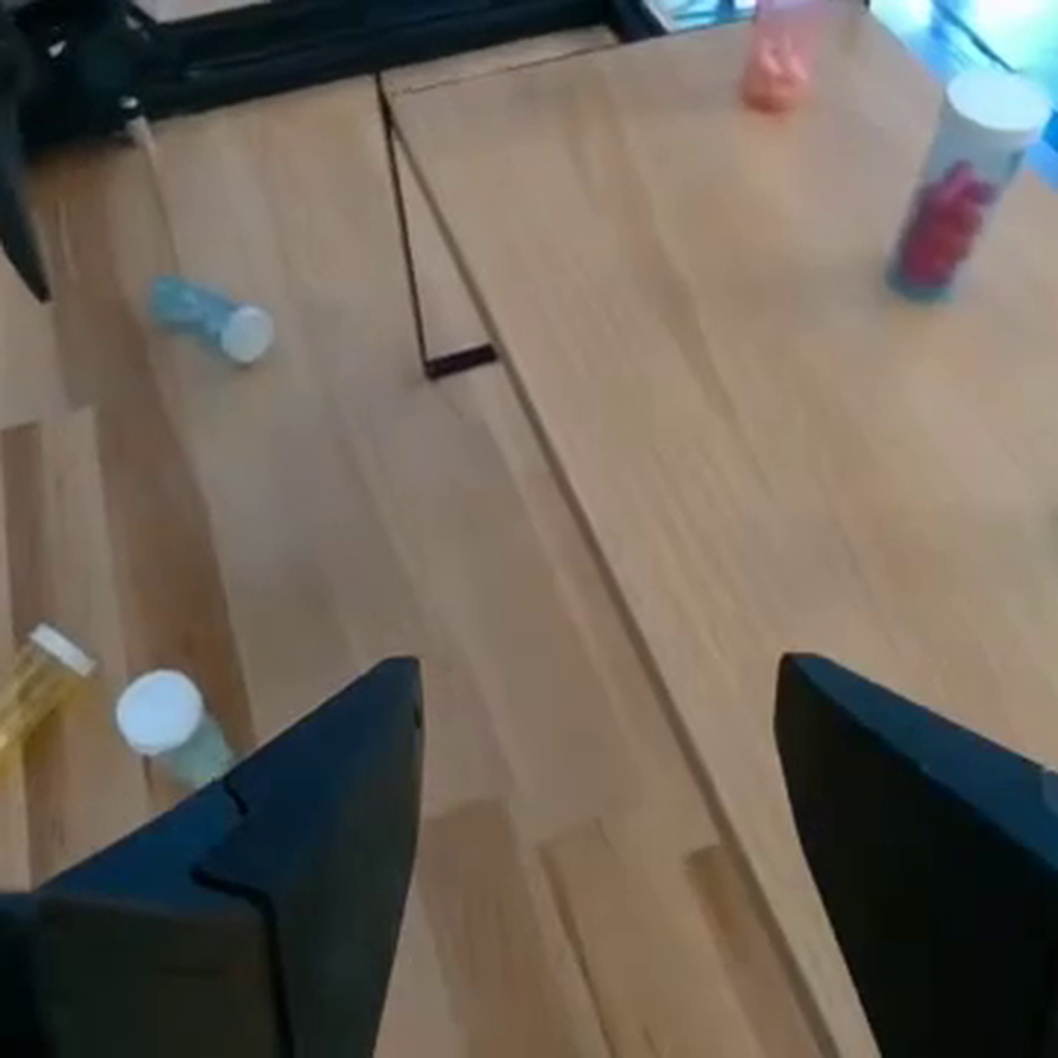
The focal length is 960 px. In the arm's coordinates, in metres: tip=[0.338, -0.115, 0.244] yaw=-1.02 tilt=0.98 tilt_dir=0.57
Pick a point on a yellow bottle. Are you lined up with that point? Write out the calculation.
Yellow bottle: pixel (51, 671)
Where the gripper would land if lowered straight down: (575, 1028)
Offset right in the picture ≈ -0.201 m
Offset up in the picture ≈ 0.121 m
Picture right, in the arm's axes = (cos(yaw), sin(yaw)) = (cos(-1.02), sin(-1.02)) = (0.523, -0.852)
Picture up, in the arm's axes = (-sin(yaw), cos(yaw)) = (0.852, 0.523)
Move = offset right × picture right + offset up × picture up = -0.201 × (0.523, -0.852) + 0.121 × (0.852, 0.523) = (-0.002, 0.235) m
Target = tip + move = (0.338, -0.115) + (-0.002, 0.235) = (0.336, 0.120) m
Distance to move = √((-0.002)² + 0.235²) = 0.235 m
Lined up (within 0.02 m)? 0.235 ≥ 0.02, so no
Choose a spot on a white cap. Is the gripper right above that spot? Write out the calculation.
White cap: pixel (163, 703)
Where the gripper would land if lowered straight down: (575, 1028)
Offset right in the picture ≈ -0.133 m
Offset up in the picture ≈ 0.087 m
Picture right, in the arm's axes = (cos(yaw), sin(yaw)) = (cos(-1.02), sin(-1.02)) = (0.523, -0.852)
Picture up, in the arm's axes = (-sin(yaw), cos(yaw)) = (0.852, 0.523)
Move = offset right × picture right + offset up × picture up = -0.133 × (0.523, -0.852) + 0.087 × (0.852, 0.523) = (0.005, 0.159) m
Target = tip + move = (0.338, -0.115) + (0.005, 0.159) = (0.343, 0.044) m
Distance to move = √(0.005² + 0.159²) = 0.159 m
Lined up (within 0.02 m)? 0.159 ≥ 0.02, so no
